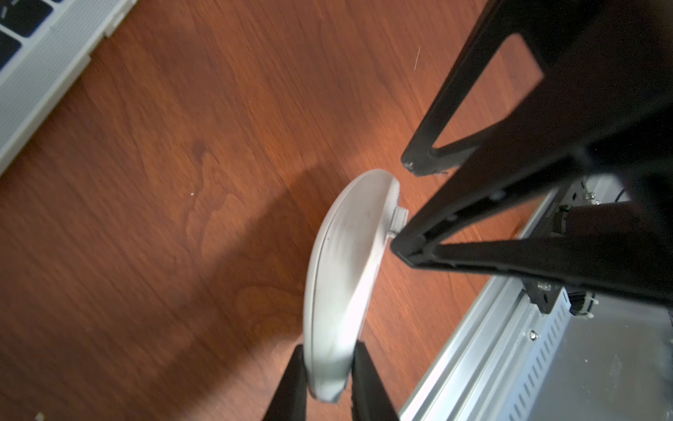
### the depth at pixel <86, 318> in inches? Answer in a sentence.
It's 3.9 inches away.

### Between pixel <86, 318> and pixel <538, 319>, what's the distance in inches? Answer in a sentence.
That's roughly 14.7 inches.

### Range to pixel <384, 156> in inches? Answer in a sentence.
It's about 7.0 inches away.

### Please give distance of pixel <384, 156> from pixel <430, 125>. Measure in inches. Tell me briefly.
roughly 3.0 inches

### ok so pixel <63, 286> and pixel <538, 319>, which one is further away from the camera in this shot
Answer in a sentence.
Pixel <538, 319> is further.

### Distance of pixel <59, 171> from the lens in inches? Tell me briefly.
3.9 inches.

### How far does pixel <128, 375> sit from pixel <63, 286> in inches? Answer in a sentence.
It comes to 1.7 inches.

